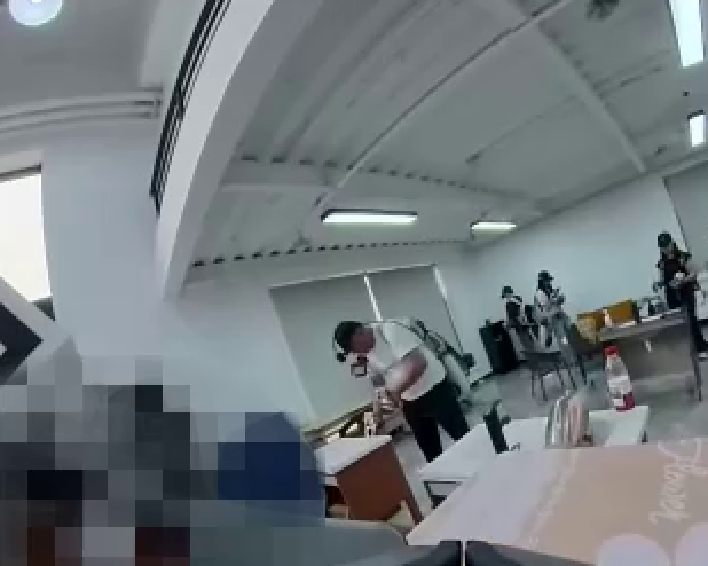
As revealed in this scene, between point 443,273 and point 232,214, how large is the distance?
3.337m

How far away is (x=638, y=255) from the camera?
12.656 feet

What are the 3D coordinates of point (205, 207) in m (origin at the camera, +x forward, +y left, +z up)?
(2.695, 1.111, 0.578)

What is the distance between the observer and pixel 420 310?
5038 millimetres

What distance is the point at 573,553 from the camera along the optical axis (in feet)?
0.689

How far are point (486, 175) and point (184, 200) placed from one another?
320.8 centimetres

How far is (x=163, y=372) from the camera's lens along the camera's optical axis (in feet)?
11.934

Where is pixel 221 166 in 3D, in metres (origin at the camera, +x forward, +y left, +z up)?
(2.316, 0.860, 0.755)

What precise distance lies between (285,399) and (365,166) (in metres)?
2.767

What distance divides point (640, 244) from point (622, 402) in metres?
4.575

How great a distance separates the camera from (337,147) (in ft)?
9.688

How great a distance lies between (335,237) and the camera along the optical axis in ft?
15.342

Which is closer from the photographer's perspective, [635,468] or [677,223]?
[635,468]

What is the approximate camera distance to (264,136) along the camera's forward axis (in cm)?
259.2

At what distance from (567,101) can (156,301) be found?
4584 mm

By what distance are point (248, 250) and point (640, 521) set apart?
4.502 m

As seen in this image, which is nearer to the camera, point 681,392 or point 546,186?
point 681,392

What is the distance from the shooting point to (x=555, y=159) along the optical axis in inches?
149.79

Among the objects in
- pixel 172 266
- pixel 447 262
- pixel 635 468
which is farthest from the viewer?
pixel 447 262

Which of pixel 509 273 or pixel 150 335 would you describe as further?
pixel 509 273

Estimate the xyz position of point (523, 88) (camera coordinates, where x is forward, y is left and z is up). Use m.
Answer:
(2.584, -1.272, 1.695)

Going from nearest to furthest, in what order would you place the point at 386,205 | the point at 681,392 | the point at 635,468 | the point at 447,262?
the point at 635,468
the point at 681,392
the point at 386,205
the point at 447,262

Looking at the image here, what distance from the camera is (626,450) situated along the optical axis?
32.5 centimetres
